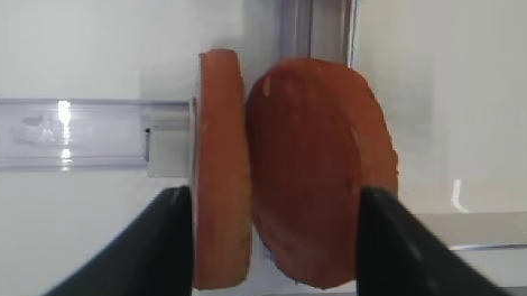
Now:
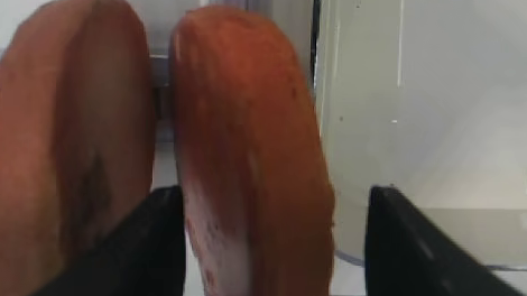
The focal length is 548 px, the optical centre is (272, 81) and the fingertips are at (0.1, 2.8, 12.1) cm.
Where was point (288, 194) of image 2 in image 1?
[376, 151]
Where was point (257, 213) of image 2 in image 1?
[360, 162]
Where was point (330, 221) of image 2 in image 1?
[396, 170]
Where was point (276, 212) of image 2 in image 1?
[370, 161]
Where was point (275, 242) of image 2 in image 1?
[371, 179]
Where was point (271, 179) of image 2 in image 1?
[366, 143]
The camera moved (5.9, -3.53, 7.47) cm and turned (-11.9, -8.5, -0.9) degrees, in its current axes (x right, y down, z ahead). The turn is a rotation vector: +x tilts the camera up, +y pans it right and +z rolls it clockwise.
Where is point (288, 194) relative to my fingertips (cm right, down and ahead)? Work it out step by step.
In image 1: (376, 151)
Lens distortion: small
Corrected for the turn = (376, 151) rotated by (11.9, 8.5, 0.9) degrees = (463, 39)
Disparity in x = 463 - 288 = 175 px
Pixels from centre = 463 - 272 = 191 px
Depth = (focal length * move right - pixels from centre * move ahead) / disparity = (548 * 5.9 - 191 * 7.47) / 175 = (3233.2 - 1426.77) / 175 = 1806.43 / 175 = 10.3 cm
Right of the camera = (x - centre x) * depth / focal length = (288 - 272) * 10.3 / 548 = 0.3 cm
Down from the camera = (y - centre y) * depth / focal length = (194 - 81) * 10.3 / 548 = 2.1 cm
Offset = (right, down, depth) - fingertips = (0.3, 2.1, 10.3) - (0.1, 2.8, 12.1) = (0.2, -0.7, -1.8) cm
Between the fingers? maybe
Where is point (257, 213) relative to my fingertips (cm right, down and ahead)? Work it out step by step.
In image 1: (360, 162)
Lens distortion: small
Corrected for the turn = (360, 162) rotated by (11.9, 8.5, 0.9) degrees = (445, 50)
Disparity in x = 445 - 257 = 188 px
Pixels from centre = 445 - 272 = 173 px
Depth = (focal length * move right - pixels from centre * move ahead) / disparity = (548 * 5.9 - 173 * 7.47) / 188 = (3233.2 - 1292.31) / 188 = 1940.89 / 188 = 10.3 cm
Right of the camera = (x - centre x) * depth / focal length = (257 - 272) * 10.3 / 548 = -0.3 cm
Down from the camera = (y - centre y) * depth / focal length = (213 - 81) * 10.3 / 548 = 2.5 cm
Offset = (right, down, depth) - fingertips = (-0.3, 2.5, 10.3) - (0.1, 2.8, 12.1) = (-0.4, -0.3, -1.8) cm
Between the fingers? yes
